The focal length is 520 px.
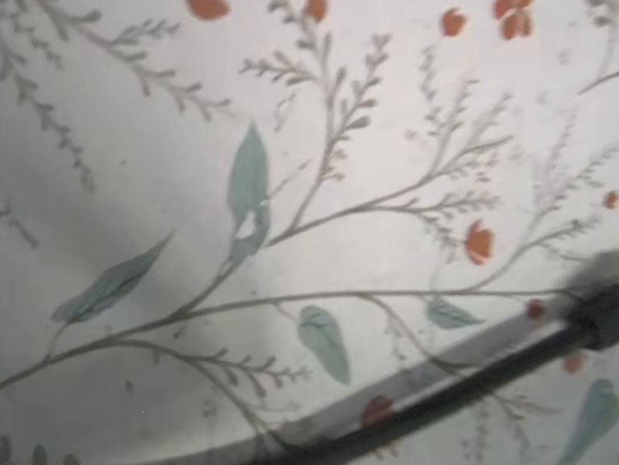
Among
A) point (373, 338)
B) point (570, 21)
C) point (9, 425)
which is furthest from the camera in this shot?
point (570, 21)

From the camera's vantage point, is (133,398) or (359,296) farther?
(359,296)

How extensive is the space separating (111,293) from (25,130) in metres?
0.034

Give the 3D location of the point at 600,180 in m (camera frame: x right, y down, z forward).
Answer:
(0.086, -0.016, 0.190)

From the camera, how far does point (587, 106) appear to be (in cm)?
18.3

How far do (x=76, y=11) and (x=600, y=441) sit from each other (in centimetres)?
20.3

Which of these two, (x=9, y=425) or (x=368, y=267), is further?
(x=368, y=267)

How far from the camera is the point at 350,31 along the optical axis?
0.129 m

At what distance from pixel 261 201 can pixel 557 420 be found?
4.95 inches

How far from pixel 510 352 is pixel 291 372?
75 mm

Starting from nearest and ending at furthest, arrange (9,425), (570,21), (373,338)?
(9,425) < (373,338) < (570,21)

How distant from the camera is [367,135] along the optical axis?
13.5cm

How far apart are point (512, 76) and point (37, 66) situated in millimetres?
127

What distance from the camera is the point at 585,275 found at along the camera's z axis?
19.0cm

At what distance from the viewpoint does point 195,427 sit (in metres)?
0.114

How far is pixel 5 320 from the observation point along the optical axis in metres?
0.088

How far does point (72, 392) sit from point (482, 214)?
0.383 feet

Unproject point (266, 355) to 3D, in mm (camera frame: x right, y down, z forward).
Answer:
(-11, 27, 124)

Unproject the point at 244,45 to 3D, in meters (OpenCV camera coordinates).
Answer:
(-0.015, -0.038, 0.113)

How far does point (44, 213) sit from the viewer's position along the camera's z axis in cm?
9.1

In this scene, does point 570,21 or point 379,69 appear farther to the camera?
point 570,21

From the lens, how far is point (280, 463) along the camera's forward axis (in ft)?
0.411

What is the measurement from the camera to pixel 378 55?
135mm
